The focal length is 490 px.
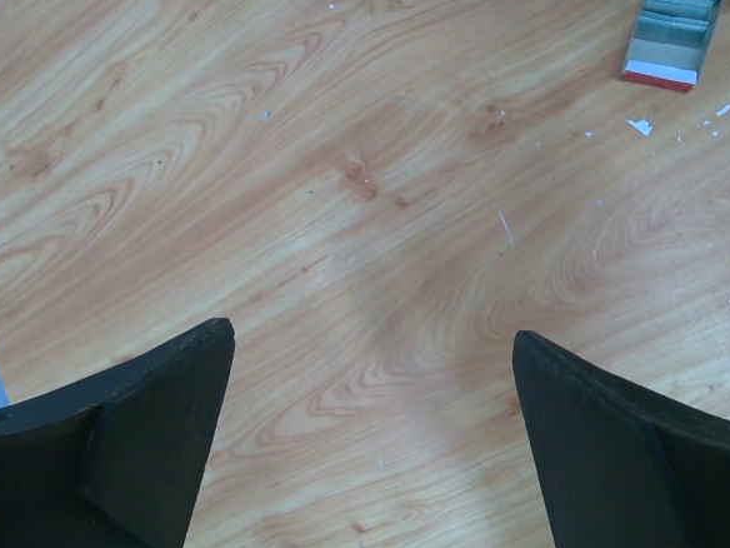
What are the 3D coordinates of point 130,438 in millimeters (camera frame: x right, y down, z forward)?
(-43, 30, 90)

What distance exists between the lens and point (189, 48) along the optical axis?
34.6 centimetres

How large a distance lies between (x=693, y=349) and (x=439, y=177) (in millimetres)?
173

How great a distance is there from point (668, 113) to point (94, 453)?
311mm

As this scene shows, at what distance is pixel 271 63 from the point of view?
0.330m

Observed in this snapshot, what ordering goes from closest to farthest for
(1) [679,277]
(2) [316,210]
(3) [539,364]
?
(3) [539,364]
(1) [679,277]
(2) [316,210]

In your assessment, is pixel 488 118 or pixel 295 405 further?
pixel 295 405

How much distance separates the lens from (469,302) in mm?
294

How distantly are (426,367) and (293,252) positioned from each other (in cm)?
11.4

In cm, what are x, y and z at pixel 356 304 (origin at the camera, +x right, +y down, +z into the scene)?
(-0.5, 1.9, 31.1)

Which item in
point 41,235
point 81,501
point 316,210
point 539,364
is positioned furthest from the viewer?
point 41,235

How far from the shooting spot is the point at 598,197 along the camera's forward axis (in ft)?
0.911

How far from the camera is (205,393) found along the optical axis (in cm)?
12.8

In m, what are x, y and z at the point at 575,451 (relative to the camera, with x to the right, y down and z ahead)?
(0.044, 0.037, 0.101)

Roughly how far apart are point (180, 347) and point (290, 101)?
24.6 centimetres

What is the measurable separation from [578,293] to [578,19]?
0.528 feet

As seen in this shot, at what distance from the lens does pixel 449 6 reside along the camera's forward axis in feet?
0.987

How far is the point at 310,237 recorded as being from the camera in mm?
320

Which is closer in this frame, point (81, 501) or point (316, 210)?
point (81, 501)

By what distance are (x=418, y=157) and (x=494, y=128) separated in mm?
49

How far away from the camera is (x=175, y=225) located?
0.345 m

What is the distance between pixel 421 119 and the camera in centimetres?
30.4

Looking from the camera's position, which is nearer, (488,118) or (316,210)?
(488,118)
